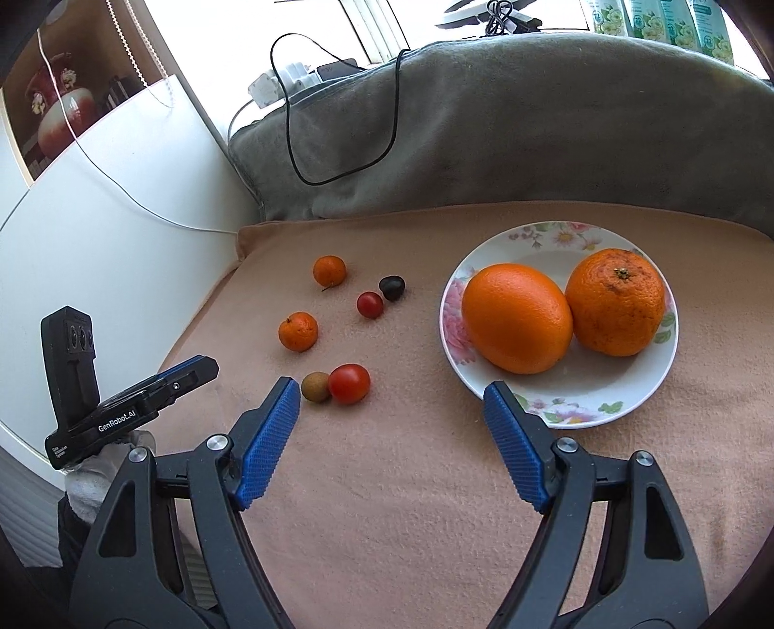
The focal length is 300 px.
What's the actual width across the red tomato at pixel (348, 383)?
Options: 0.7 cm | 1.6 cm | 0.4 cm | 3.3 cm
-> 3.3 cm
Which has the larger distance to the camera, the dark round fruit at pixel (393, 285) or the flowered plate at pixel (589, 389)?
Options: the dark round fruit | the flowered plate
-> the dark round fruit
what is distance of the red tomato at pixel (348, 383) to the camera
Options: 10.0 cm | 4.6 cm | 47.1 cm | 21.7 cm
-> 21.7 cm
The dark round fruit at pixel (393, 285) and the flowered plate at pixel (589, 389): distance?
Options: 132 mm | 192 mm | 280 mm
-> 192 mm
